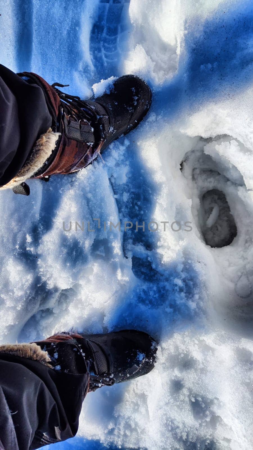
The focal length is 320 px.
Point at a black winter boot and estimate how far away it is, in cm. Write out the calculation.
Location: (81, 127)
Edge pixels: (1, 188), (146, 83)
Apparent span = √((146 - 1)² + (188 - 83)²) = 179 px
Actual span ≈ 29.0 cm
Distance from the camera = focal length × actual span / apparent span = 320 × 29.0 / 179 = 51.8 cm
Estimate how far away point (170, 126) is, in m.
0.59
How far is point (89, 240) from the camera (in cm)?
61.0
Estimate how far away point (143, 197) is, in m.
0.62
